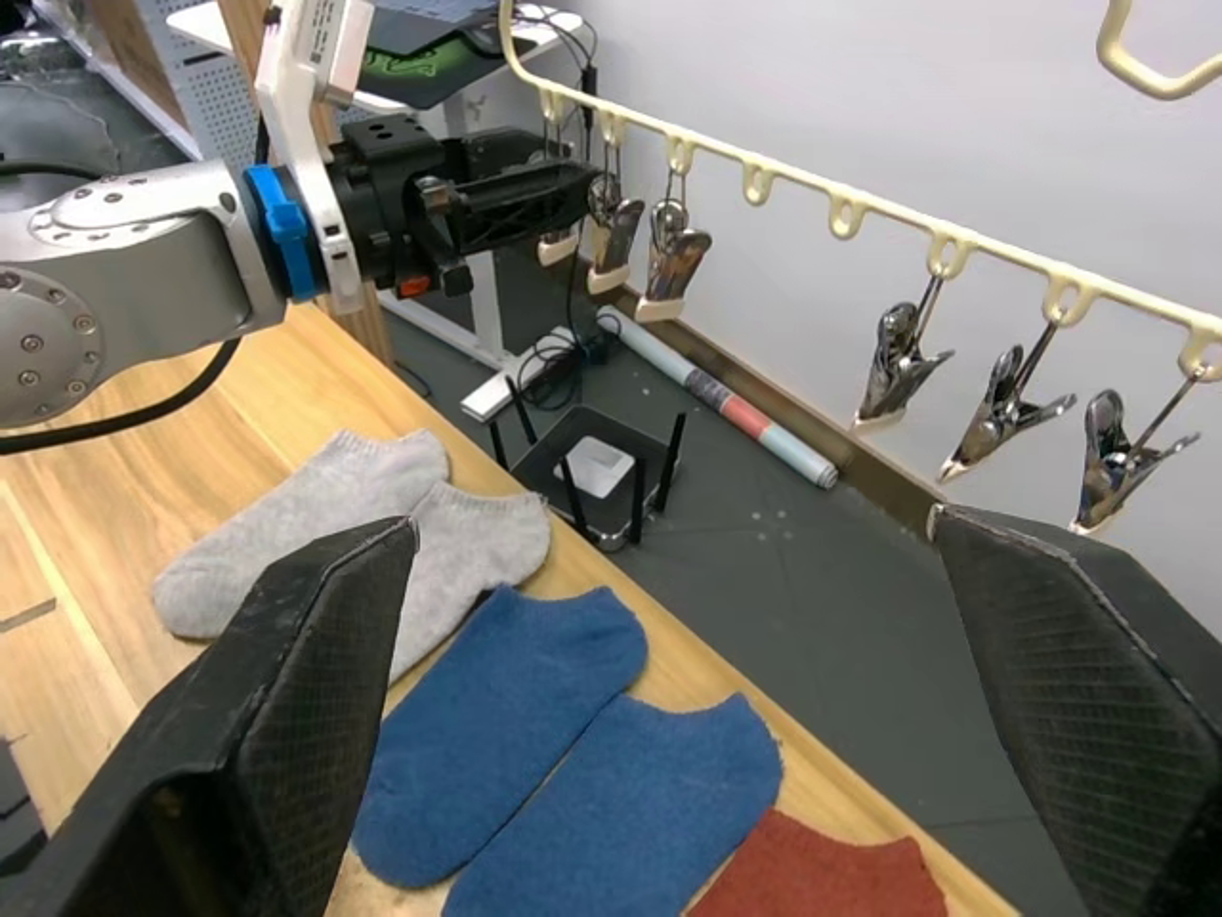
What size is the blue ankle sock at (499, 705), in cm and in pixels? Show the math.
Real size ≈ 16.5 cm
Edge pixels: (362, 859), (605, 589)
Size in pixels = √((605 - 362)² + (859 - 589)²) = 363 px
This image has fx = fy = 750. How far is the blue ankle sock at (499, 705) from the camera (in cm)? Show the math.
Distance from the camera = focal length · real size / size in pixels = 750 · 16.5 / 363 = 34.1 cm
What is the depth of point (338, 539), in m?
0.09
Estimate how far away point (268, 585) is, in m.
0.08
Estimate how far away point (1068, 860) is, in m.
0.08
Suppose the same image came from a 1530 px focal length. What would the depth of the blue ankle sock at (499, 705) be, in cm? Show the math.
Distance from the camera = focal length · real size / size in pixels = 1530 · 16.5 / 363 = 69.5 cm
